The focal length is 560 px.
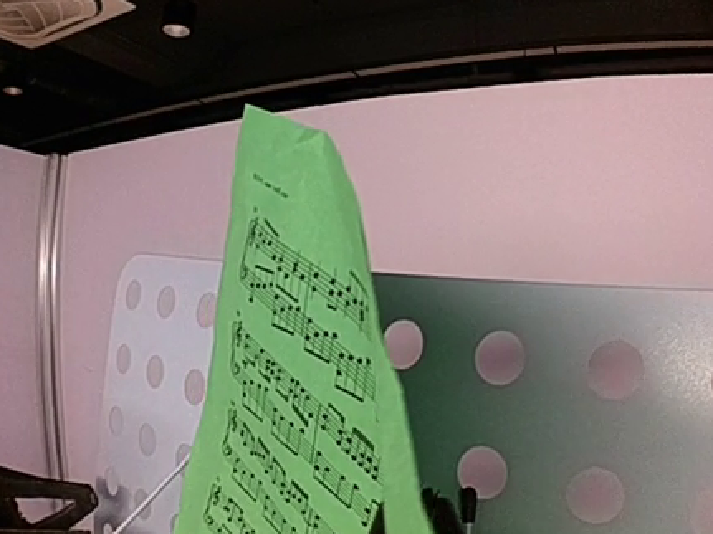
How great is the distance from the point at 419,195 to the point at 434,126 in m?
0.08

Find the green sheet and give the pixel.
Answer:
(291, 417)

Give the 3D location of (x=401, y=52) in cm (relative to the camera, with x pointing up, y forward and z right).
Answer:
(146.8, 366.0, 29.1)

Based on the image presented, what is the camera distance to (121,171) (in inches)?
31.66

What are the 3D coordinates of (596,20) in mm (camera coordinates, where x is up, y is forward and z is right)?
(1611, 3214, 1555)

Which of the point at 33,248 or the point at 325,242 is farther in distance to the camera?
the point at 33,248

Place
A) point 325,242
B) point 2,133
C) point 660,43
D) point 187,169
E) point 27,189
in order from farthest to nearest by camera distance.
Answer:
point 2,133
point 660,43
point 27,189
point 187,169
point 325,242

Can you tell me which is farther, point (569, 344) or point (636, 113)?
point (636, 113)

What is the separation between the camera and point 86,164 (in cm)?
84.3

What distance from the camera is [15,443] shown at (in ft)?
2.60

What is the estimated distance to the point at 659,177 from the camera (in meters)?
0.51

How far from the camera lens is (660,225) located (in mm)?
510

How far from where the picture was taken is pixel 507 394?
19.2cm

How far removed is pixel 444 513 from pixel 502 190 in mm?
520

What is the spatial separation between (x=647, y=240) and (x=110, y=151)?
2.498ft

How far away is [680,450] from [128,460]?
0.32m

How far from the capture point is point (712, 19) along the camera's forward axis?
2.93m

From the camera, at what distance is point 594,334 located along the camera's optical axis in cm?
17.7
